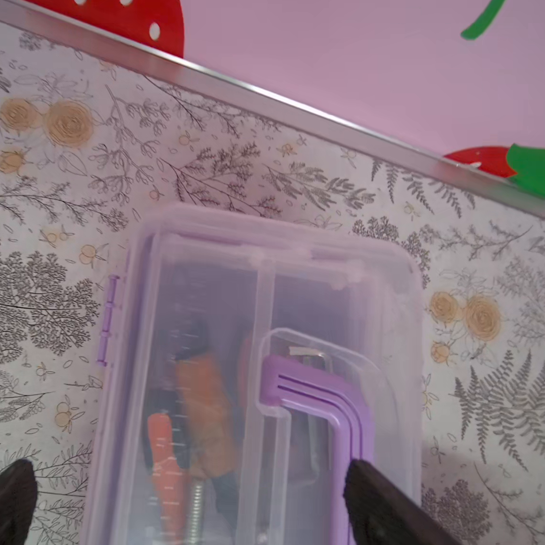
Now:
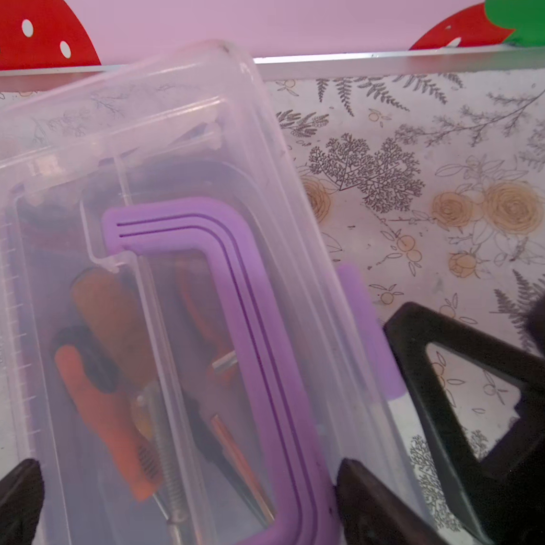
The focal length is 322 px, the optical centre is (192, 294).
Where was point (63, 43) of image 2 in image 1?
[155, 24]
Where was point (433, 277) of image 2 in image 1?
[418, 356]
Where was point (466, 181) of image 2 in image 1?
[458, 287]
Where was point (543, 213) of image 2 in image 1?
[499, 328]
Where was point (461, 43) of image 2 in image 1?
[480, 167]
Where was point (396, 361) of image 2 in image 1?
moved
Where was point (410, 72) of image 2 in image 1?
[439, 178]
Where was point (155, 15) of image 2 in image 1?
[257, 43]
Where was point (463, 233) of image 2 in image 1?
[446, 328]
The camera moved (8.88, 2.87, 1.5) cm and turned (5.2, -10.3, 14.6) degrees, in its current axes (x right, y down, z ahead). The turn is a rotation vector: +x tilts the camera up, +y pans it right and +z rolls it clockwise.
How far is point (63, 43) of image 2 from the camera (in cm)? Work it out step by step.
Same point in image 1: (155, 24)
Lens distortion: small, but non-square pixels can throw off triangulation
Depth ≈ 30.0 cm
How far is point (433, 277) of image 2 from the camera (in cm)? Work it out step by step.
Same point in image 1: (418, 356)
Lens distortion: small
With the camera's turn undone = (418, 356) rotated by (-5.2, 10.3, -14.6) degrees = (537, 321)
Disparity in x = 537 - 433 = 104 px
Pixels from centre = 537 - 192 = 345 px
Depth = (focal length * move right - pixels from centre * move ahead) / disparity = (322 * 8.88 - 345 * 1.5) / 104 = (2859.36 - 517.5) / 104 = 2341.86 / 104 = 22.5 cm
